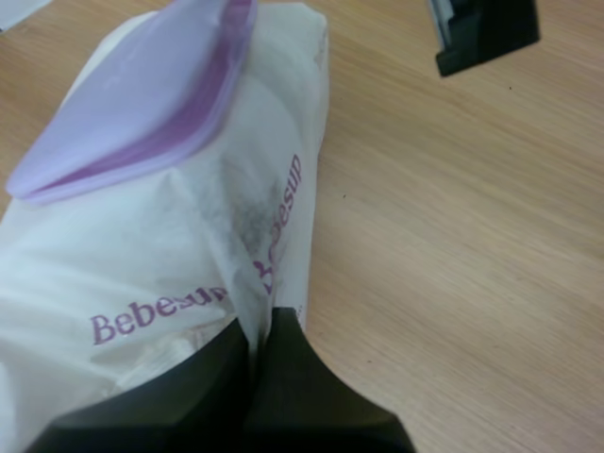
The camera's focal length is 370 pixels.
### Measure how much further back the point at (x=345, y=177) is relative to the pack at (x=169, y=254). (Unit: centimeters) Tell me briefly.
Approximately 10.4 centimeters.

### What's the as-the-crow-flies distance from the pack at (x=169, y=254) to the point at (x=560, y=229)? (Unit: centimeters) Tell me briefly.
Roughly 22.1 centimeters.

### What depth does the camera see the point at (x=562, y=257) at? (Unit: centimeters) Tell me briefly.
Looks like 21.2 centimeters.

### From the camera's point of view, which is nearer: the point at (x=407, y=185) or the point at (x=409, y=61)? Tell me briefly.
the point at (x=407, y=185)

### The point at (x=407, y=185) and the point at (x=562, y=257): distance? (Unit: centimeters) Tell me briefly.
It's about 9.8 centimeters.

